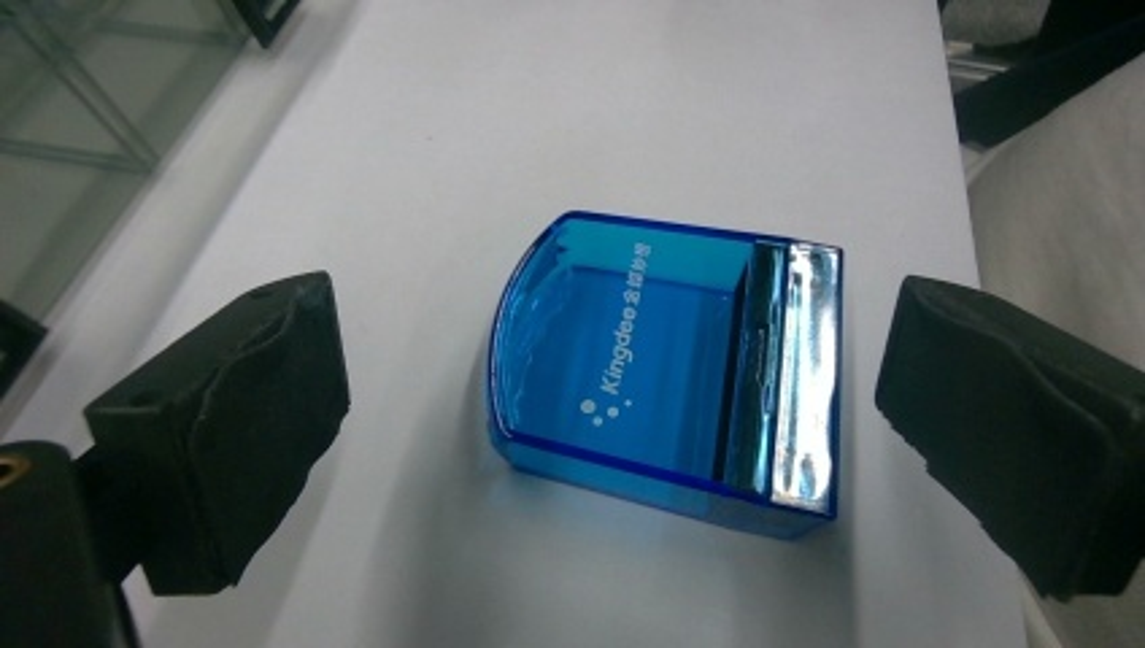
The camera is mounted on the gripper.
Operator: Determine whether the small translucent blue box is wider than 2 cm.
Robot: Yes
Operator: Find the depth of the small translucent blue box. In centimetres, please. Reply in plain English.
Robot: Estimated at 11.3 cm.
